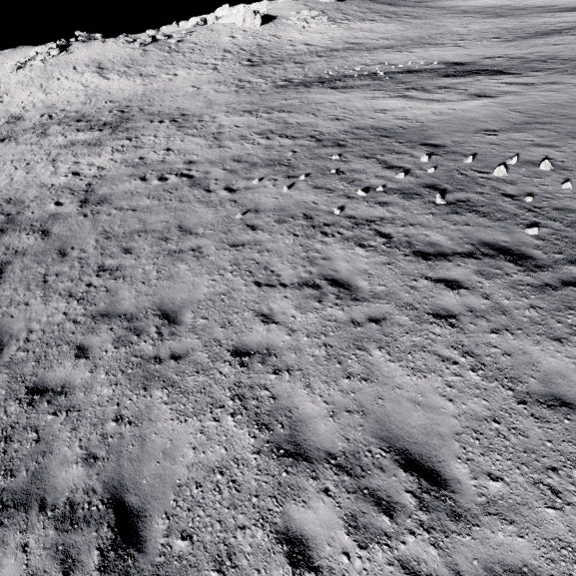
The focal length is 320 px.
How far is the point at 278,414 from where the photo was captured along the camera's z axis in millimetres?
5204

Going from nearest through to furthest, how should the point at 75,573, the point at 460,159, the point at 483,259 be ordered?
the point at 75,573
the point at 483,259
the point at 460,159

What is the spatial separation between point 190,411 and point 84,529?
201 cm

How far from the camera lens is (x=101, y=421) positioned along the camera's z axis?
5466 millimetres

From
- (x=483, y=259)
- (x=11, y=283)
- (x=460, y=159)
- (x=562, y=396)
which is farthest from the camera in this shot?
(x=460, y=159)

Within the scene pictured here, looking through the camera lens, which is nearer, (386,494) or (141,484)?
(386,494)

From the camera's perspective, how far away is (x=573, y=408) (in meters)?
4.76

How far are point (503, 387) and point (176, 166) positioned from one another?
1566 centimetres

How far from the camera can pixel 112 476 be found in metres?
4.71

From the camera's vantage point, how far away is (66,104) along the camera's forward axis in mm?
31954

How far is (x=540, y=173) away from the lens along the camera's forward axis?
35.1 feet

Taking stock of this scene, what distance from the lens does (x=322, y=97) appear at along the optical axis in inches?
920

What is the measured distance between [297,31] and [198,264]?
176 ft

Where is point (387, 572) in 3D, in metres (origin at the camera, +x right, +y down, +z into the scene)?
(1.14, 3.25, 3.58)

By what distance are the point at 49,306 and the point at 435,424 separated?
931 cm

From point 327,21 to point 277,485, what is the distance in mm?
63709

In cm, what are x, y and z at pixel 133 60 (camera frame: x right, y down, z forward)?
(-2007, -2936, 4177)

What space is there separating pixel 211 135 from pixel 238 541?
777 inches

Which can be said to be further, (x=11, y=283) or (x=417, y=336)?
(x=11, y=283)

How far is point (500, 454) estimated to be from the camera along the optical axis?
14.4 feet

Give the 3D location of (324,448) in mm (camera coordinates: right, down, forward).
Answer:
(545, 2403, 4704)

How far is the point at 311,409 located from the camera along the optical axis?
205 inches

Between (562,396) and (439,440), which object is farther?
(562,396)
